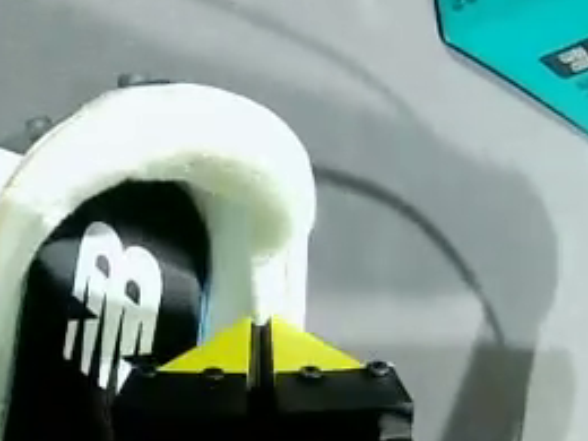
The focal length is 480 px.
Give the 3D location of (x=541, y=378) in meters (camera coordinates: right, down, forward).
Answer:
(0.217, 0.146, 0.367)

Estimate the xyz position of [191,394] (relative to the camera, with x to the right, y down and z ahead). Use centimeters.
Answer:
(-1.7, 3.0, 7.7)

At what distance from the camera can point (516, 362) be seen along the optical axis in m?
0.342

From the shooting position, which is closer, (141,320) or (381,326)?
(141,320)

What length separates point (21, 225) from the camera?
83 mm

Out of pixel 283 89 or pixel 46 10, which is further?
pixel 283 89

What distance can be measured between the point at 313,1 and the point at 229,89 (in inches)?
3.46

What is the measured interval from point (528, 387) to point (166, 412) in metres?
0.372

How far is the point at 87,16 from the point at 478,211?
27.9 cm

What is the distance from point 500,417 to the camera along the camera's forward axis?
324 millimetres

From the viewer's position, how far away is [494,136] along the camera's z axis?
1.166 feet

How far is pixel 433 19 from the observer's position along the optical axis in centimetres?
32.9

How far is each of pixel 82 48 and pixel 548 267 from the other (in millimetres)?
399

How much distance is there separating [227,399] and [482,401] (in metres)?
0.296

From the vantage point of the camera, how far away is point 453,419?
11.39 inches

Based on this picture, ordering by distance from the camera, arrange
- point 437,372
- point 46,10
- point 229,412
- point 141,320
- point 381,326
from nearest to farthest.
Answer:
point 229,412 < point 141,320 < point 46,10 < point 381,326 < point 437,372

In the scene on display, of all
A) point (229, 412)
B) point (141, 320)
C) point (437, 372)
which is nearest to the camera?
point (229, 412)

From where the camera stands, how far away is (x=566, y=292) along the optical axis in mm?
411

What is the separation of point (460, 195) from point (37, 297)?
0.272 m

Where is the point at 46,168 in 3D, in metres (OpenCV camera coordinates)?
(-0.048, -0.009, 0.084)

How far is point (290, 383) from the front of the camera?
0.085 m

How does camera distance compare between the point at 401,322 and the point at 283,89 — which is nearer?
the point at 283,89

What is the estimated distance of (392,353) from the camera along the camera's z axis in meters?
0.261
